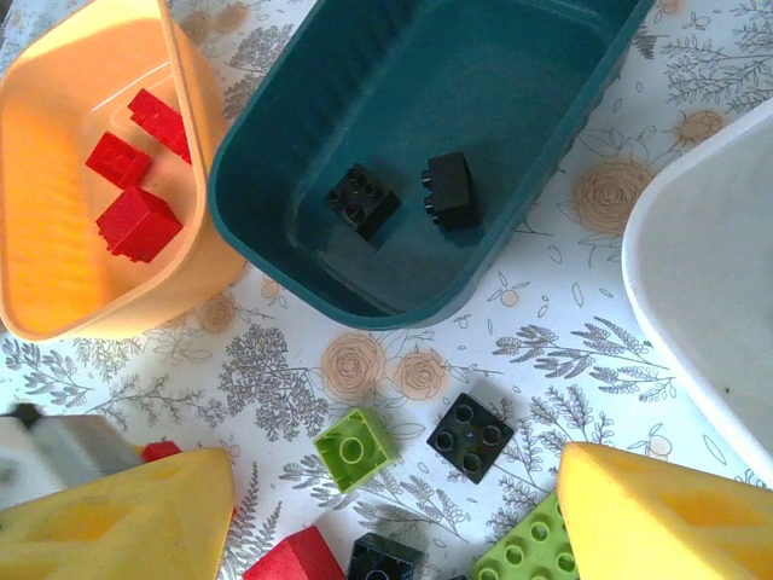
Query: In this wrist-cam shot, is the lime green lego at <355, 447> right of the fingers? Answer yes or no.
Result: no
Query: Could you tell me the side and height adjustment to line the gripper up with the orange container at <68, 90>? No need to be exact. Say it as you would aloud.
Result: left by twenty-six centimetres; up by six centimetres
Query: Please check if the fingers are aligned to the teal bin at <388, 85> within 4 centimetres. Answer yes or no.
Result: no
